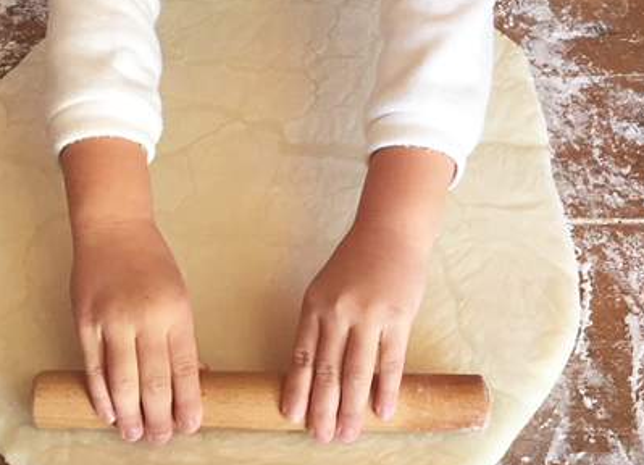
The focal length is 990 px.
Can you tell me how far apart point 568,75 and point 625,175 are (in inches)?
5.2

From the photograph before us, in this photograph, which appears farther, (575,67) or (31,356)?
(575,67)

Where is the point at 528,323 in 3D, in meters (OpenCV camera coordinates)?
(0.15, 0.07, 0.73)

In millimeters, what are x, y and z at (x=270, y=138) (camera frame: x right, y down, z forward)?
(-44, -81, 847)

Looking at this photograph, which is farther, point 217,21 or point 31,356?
point 217,21

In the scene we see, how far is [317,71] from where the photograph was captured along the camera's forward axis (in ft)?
2.96

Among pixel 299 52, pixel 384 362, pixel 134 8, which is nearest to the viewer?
pixel 384 362

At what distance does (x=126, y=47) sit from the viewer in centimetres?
74

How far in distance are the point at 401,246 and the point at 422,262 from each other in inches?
0.8

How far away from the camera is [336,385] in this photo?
0.65 meters

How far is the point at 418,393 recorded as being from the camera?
0.66m

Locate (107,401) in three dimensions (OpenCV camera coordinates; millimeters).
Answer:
(-141, 110, 645)

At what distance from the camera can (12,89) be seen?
0.88m

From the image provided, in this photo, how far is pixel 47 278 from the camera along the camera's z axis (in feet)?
2.46

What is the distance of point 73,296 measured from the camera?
0.67 m

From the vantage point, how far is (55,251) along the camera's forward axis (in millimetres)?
765

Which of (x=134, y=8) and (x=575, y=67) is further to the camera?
(x=575, y=67)

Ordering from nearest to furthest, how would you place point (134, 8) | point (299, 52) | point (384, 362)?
point (384, 362) < point (134, 8) < point (299, 52)

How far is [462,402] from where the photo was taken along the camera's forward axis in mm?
654

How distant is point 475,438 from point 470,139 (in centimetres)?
22

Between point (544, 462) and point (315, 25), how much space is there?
474 mm

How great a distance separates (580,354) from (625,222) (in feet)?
0.46

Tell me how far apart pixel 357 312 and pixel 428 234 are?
0.09m
